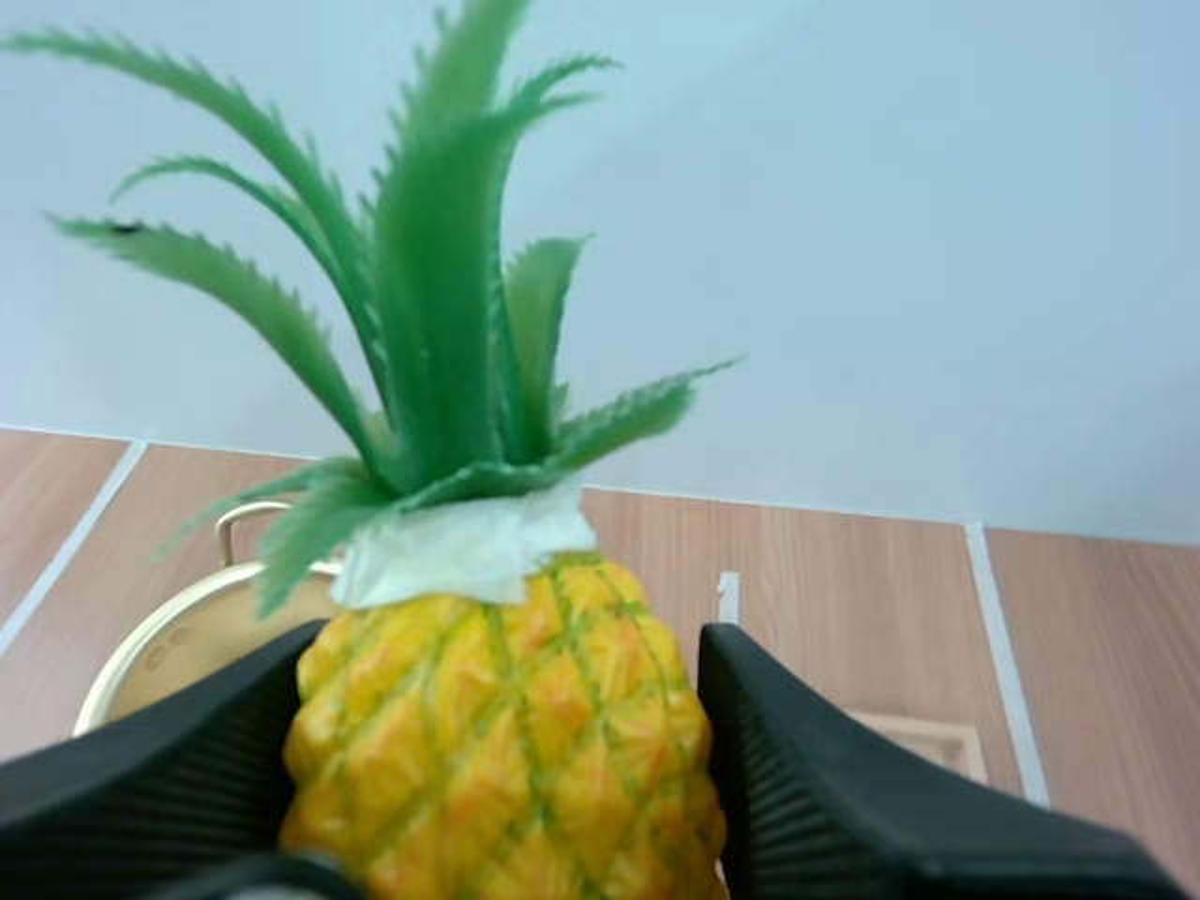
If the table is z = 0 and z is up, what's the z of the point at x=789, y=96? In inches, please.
11.1
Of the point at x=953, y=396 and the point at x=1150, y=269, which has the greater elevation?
point at x=1150, y=269
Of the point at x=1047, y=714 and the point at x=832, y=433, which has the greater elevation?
point at x=832, y=433
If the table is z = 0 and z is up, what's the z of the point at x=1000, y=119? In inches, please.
10.9
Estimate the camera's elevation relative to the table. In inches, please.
16.3
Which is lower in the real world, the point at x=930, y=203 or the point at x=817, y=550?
point at x=817, y=550
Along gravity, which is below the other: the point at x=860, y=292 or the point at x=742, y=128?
point at x=860, y=292
